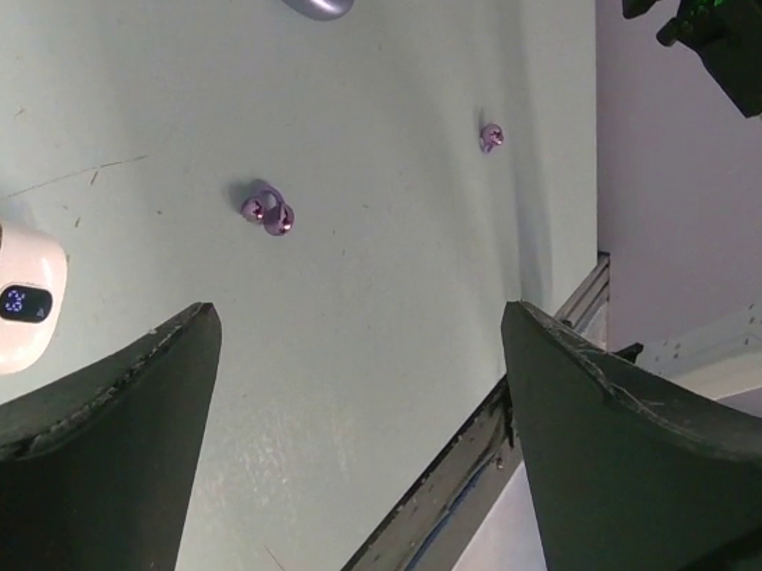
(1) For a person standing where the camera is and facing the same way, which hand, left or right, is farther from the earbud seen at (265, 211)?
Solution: right
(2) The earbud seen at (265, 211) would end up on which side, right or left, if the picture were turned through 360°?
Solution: left
